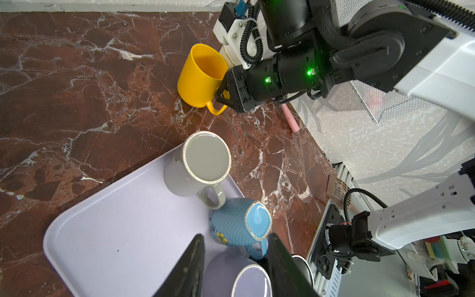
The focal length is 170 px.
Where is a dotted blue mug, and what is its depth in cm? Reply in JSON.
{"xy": [237, 226], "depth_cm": 25.8}
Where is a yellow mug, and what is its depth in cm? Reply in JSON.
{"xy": [199, 77], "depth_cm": 30.6}
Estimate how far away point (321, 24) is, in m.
0.173
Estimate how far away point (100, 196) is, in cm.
24.7
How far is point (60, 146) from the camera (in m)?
0.246
